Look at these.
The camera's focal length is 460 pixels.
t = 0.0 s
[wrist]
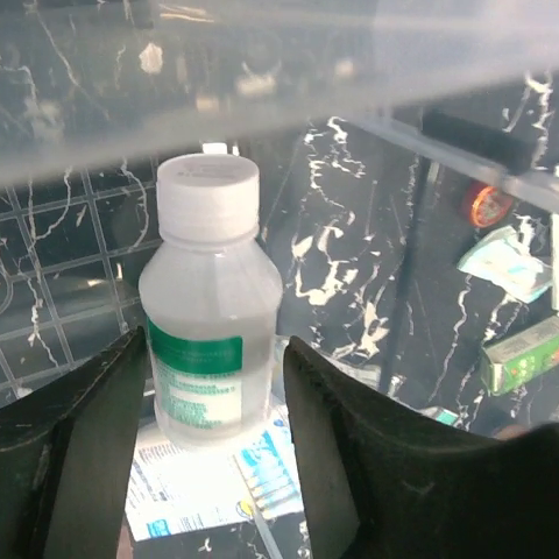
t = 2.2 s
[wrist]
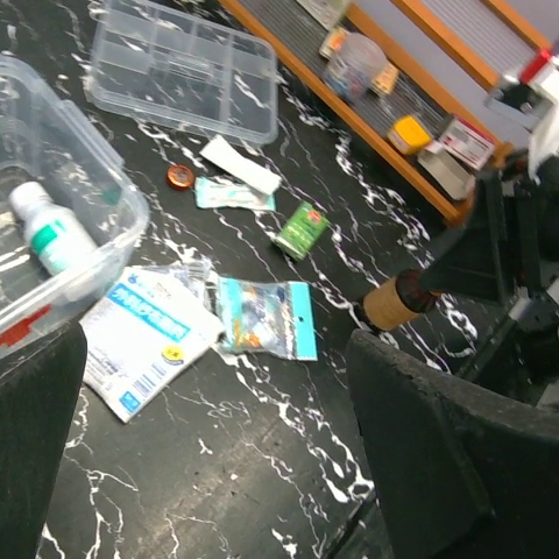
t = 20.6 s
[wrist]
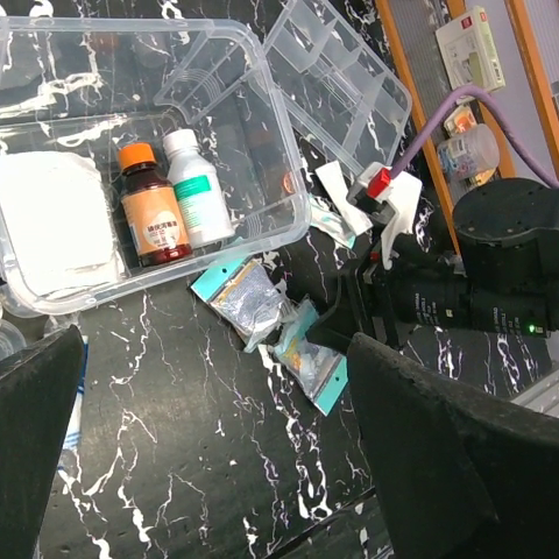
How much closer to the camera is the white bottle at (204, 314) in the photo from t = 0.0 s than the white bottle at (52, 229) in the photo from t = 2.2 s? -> 22.6 centimetres
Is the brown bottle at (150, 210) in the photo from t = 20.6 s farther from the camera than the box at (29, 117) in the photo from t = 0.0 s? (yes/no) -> yes
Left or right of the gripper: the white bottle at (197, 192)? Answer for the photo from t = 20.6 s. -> left
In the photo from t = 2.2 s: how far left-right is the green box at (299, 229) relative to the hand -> 8.3 centimetres right
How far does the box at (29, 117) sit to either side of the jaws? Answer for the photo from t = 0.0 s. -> 5.1 centimetres left
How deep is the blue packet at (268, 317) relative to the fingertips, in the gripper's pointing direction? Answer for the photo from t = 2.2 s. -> 17.0 centimetres
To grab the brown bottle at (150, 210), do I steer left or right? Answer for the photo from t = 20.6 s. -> left
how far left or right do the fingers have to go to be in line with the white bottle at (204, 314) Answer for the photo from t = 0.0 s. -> 0.2 centimetres left
